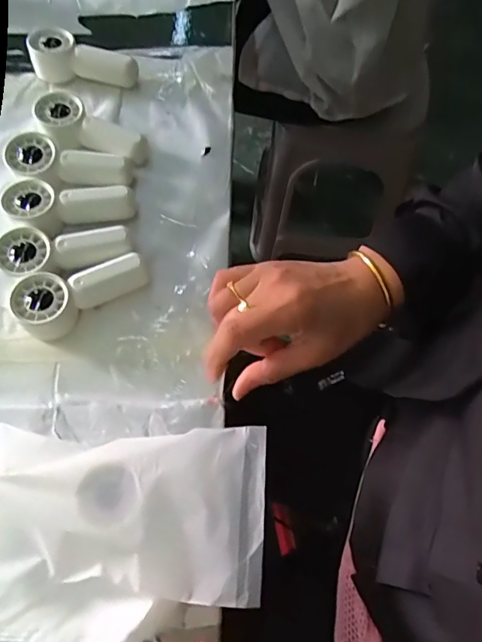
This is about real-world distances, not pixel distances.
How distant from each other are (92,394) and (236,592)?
180 millimetres

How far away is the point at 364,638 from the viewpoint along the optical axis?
13.98 inches

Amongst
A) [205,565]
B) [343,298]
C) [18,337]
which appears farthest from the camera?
[18,337]

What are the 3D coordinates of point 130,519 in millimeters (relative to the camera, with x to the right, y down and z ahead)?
(-71, 127, 303)

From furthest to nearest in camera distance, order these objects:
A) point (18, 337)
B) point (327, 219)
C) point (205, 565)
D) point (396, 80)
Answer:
point (327, 219) > point (396, 80) > point (18, 337) > point (205, 565)

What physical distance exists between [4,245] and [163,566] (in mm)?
280

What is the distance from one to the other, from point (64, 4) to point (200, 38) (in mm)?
169

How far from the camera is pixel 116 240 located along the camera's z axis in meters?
0.40

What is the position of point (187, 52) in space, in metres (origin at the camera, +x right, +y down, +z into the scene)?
(-0.061, -0.304, 0.538)

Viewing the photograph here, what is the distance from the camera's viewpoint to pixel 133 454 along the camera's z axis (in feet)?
1.06

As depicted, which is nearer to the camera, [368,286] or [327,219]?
[368,286]

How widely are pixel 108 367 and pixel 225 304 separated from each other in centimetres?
11.7

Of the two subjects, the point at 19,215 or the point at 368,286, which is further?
the point at 19,215

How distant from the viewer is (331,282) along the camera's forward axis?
0.34 meters

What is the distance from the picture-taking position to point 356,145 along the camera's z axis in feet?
2.90

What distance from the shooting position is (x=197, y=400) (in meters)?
0.38

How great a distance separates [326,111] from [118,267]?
0.53m

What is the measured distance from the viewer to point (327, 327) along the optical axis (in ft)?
1.09

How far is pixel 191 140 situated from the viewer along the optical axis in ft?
1.57

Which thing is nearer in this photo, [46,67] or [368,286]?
[368,286]

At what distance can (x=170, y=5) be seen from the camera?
57.2 centimetres

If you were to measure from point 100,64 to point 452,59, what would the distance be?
49.46 inches

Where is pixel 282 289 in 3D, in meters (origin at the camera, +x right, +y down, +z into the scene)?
(0.028, -0.021, 0.318)
